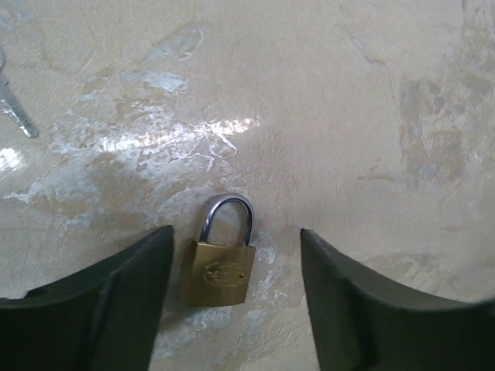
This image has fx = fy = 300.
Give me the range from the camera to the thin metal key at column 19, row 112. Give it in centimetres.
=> 12.6 centimetres.
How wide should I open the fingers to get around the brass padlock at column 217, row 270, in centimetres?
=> 3.2 centimetres.
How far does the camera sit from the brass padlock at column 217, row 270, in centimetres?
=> 14.6 centimetres.
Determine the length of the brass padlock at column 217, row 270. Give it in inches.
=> 2.3 inches.
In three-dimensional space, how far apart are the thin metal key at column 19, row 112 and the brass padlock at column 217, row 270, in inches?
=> 4.3 inches.
